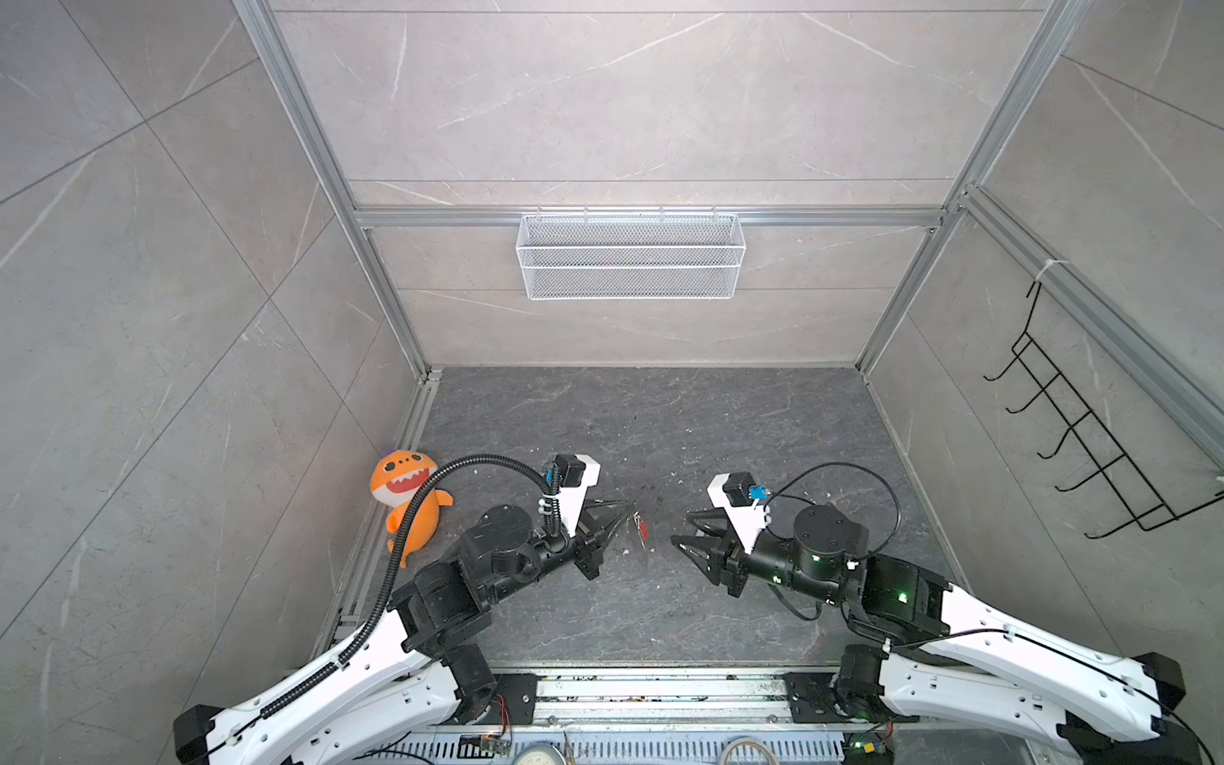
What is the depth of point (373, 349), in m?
1.035
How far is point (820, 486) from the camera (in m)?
1.011
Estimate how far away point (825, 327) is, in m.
1.174
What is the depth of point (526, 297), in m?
0.956
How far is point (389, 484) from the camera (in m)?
0.909
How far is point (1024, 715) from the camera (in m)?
0.513
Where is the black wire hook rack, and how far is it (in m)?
(1067, 406), 0.722 m
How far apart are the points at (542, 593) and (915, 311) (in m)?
1.038
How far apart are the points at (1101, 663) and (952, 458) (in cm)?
60.2
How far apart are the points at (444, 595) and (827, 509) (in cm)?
41.1
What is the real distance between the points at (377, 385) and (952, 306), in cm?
123.1
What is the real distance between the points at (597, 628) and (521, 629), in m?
0.135
